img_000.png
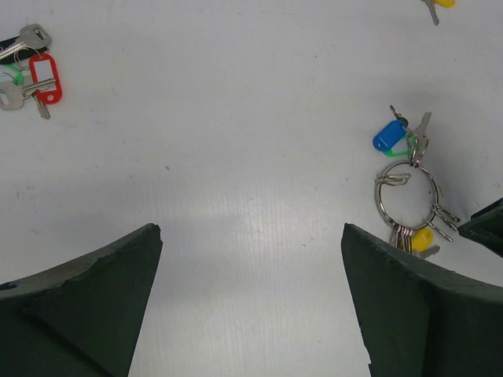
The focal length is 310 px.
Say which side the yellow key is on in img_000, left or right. right
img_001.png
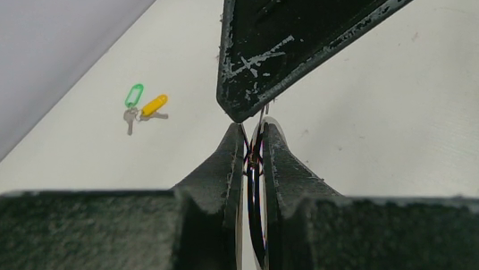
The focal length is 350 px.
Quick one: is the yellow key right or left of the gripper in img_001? left
